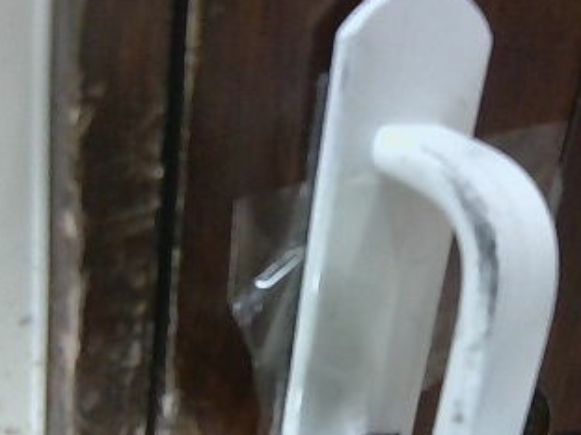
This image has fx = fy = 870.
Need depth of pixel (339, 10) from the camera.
About 12.4cm

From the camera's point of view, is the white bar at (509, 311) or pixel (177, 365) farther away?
Pixel (177, 365)

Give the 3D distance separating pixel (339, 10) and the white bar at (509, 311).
About 4.8cm

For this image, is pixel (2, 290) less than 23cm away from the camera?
Yes

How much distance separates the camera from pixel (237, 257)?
About 13.1cm

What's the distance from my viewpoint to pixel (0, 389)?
About 12.9cm

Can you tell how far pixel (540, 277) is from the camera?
About 11.3cm

